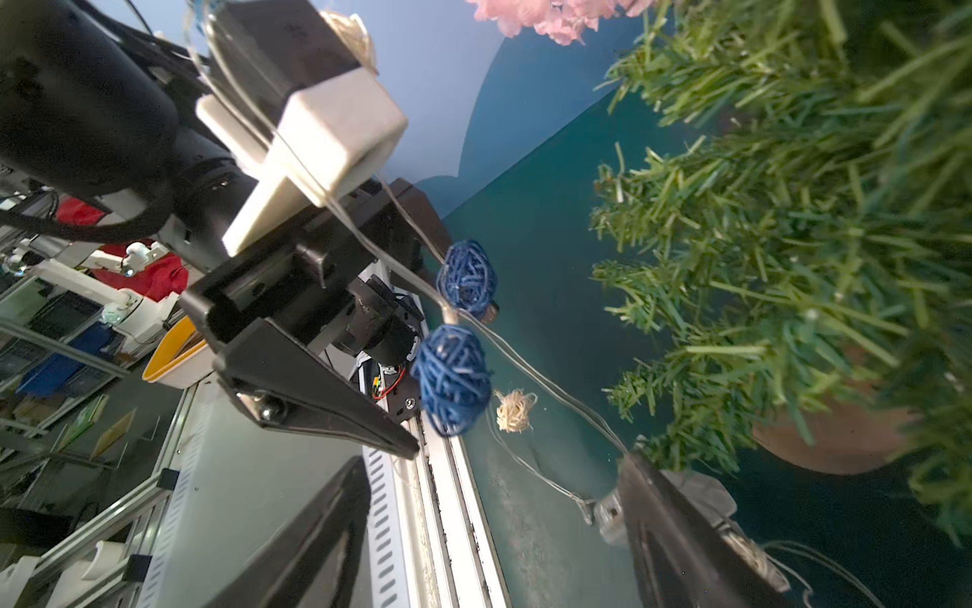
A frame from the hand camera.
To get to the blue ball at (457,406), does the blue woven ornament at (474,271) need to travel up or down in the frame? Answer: Down.
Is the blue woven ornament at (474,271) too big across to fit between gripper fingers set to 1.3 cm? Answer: Yes.
